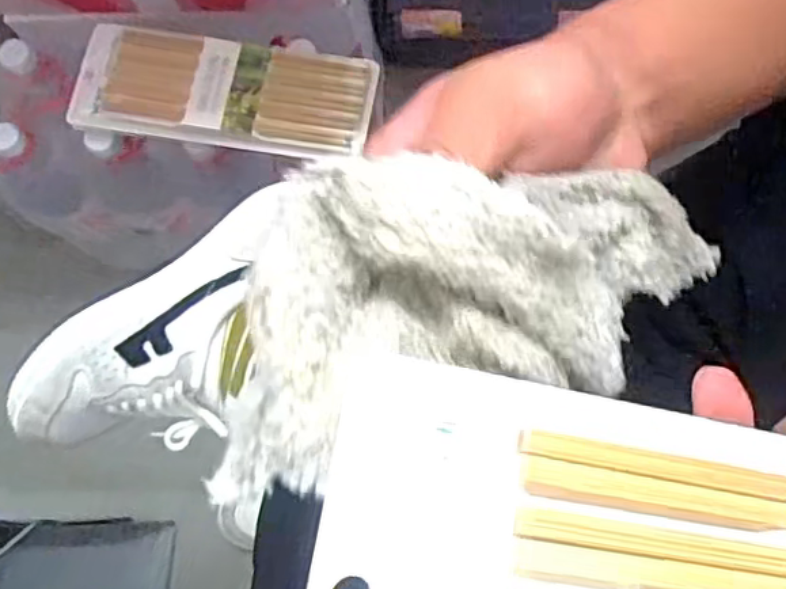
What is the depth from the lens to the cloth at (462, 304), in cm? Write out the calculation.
Opposite edges: (230, 409), (720, 256)
True size across the line of sight ≈ 15.6 cm
Size in pixels = √((720 − 230)² + (409 − 256)²) = 513 px
Focal length ≈ 760 px
Distance = focal length × true size / size in pixels = 760 × 15.6 / 513 = 23.1 cm
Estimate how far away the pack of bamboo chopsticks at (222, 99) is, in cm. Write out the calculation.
Opposite edges: (78, 73), (373, 112)
True size across the line of sight ≈ 28.4 cm
Size in pixels = √((373 − 78)² + (112 − 73)²) = 298 px
Distance = focal length × true size / size in pixels = 760 × 28.4 / 298 = 72.4 cm
